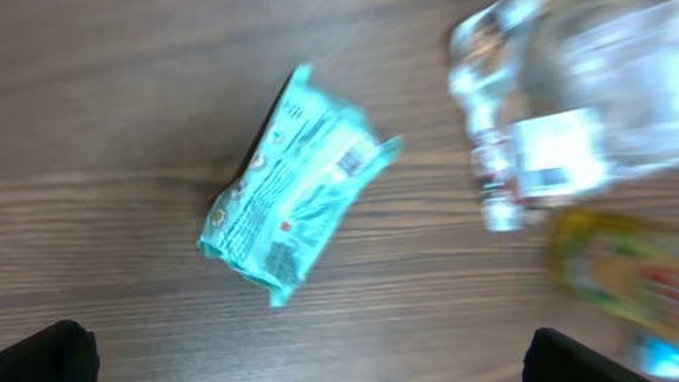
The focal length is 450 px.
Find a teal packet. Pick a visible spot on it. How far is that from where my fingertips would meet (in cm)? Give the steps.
Where the fingertips would meet: at (301, 348), depth: about 9.5 cm
Teal packet: at (293, 197), depth: about 26.3 cm
Ahead = object depth - fingertip depth = 26.3 - 9.5 = 16.8 cm
Right of the fingertips: about -0.7 cm
Down from the fingertips: about -3.0 cm
Straight-line distance = sqrt(ahead^2 + right^2 + down^2) = sqrt(16.8^2 + (-0.7)^2 + (-3.0)^2) = 17.1 cm
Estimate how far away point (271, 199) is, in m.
0.257
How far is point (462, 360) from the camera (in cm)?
32.6
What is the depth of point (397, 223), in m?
0.301
